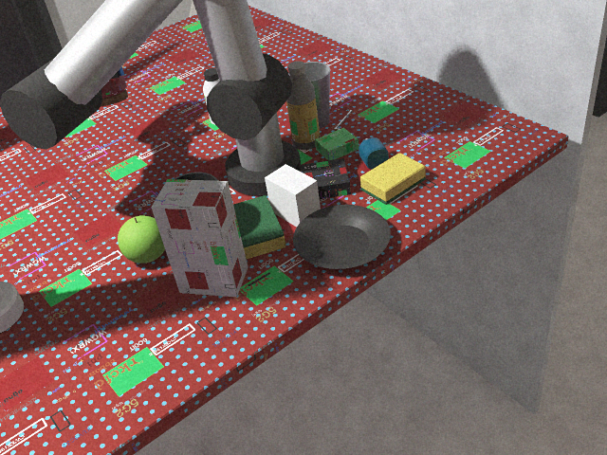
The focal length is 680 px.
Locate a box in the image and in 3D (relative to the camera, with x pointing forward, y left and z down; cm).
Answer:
(328, 177), at (115.6, -4.3, -8.5)

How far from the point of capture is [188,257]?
3.172 feet

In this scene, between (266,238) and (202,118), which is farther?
(202,118)

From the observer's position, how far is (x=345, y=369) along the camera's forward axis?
1.974m

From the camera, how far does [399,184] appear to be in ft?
3.682

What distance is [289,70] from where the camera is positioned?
1.193 m

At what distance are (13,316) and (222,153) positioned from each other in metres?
0.488

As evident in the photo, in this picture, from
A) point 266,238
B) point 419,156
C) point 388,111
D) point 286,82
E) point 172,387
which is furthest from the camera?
point 388,111

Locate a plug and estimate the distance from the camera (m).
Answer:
(373, 153), 1.180 m

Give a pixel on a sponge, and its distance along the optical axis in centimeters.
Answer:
(393, 178), 113.0 centimeters

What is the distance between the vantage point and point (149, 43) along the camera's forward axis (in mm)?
1734

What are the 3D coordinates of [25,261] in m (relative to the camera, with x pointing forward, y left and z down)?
(1.125, 0.461, 0.056)

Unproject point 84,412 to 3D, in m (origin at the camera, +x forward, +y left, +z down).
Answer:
(0.876, 0.282, 0.239)

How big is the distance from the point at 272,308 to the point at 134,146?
0.558 meters

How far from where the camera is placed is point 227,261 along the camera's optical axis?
0.956m

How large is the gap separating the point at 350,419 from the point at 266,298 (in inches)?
37.95

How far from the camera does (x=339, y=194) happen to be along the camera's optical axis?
3.792ft

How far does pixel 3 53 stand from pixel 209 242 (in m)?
0.687

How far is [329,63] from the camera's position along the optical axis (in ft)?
5.038

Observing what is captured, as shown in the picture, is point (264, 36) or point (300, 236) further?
point (264, 36)
